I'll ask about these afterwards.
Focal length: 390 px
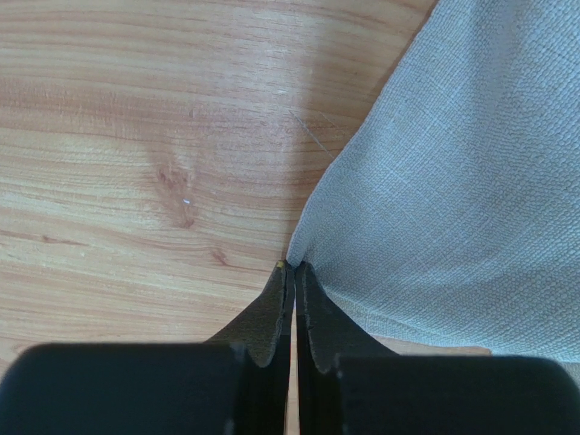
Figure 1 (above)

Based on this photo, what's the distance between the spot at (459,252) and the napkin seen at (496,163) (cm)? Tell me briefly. About 3.2 cm, straight-line.
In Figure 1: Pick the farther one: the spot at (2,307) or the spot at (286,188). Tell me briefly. It would be the spot at (2,307).
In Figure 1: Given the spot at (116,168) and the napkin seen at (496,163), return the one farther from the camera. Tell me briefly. It's the spot at (116,168).
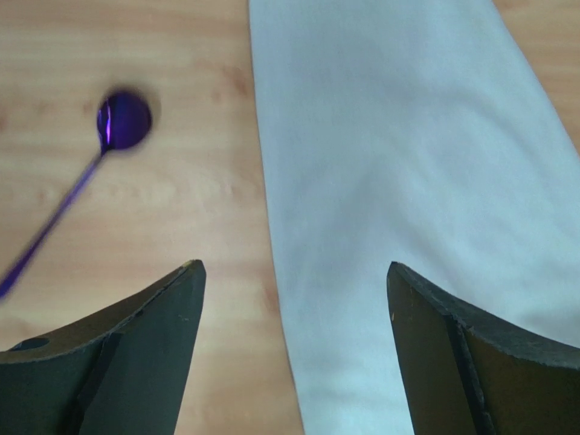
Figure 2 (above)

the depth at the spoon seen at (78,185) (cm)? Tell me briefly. About 31.4 cm from the camera.
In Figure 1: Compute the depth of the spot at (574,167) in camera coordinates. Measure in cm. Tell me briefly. Roughly 10.9 cm from the viewpoint.
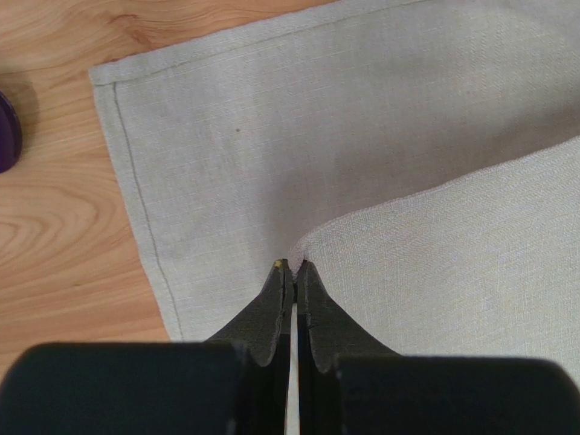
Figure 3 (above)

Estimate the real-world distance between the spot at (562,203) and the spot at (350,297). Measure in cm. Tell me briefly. 12.5 cm or so.
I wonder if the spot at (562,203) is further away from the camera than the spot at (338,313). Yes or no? yes
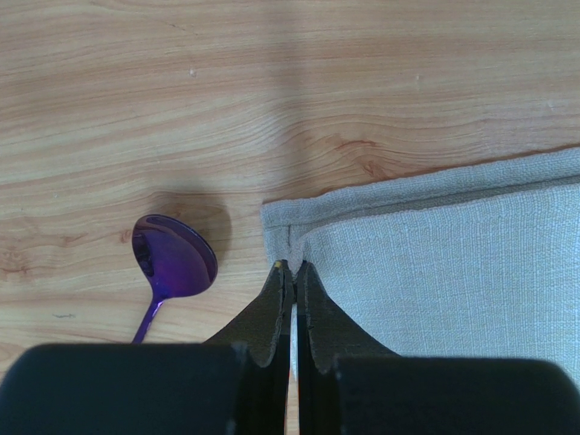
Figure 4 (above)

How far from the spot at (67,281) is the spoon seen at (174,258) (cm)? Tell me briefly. Approximately 7.8 cm.
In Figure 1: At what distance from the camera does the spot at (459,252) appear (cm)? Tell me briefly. Approximately 13.0 cm.
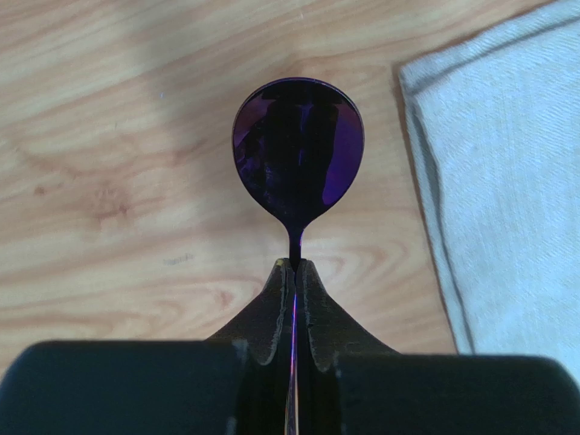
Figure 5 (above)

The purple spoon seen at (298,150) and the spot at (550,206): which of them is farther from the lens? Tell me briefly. That would be the spot at (550,206).
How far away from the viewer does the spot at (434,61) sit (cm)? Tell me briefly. Estimated at 12.9 cm.
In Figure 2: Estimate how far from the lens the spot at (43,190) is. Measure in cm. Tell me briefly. Roughly 31.3 cm.
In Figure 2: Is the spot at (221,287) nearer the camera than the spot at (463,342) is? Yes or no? no
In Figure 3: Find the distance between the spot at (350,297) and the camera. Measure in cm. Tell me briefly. It's 21.4 cm away.
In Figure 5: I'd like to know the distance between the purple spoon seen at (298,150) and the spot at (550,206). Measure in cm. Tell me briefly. The distance is about 10.6 cm.
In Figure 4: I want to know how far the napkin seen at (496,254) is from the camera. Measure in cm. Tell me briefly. 15.0 cm.
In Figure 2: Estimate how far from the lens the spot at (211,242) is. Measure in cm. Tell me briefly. Looks like 33.2 cm.
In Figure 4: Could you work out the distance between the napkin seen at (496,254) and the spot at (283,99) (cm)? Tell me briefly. Straight line: 10.1 cm.
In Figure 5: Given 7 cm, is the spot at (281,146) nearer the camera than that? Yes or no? no
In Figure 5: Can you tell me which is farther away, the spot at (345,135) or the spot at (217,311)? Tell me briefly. The spot at (217,311) is the more distant one.
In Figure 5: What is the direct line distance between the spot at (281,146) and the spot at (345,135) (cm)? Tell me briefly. Approximately 1.9 cm.
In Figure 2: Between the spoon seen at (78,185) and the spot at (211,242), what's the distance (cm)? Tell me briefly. That's roughly 11.4 cm.
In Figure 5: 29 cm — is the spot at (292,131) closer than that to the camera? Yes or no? yes
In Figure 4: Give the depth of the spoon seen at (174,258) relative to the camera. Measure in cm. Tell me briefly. 15.8 cm or so.
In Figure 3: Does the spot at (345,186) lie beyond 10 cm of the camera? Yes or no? yes
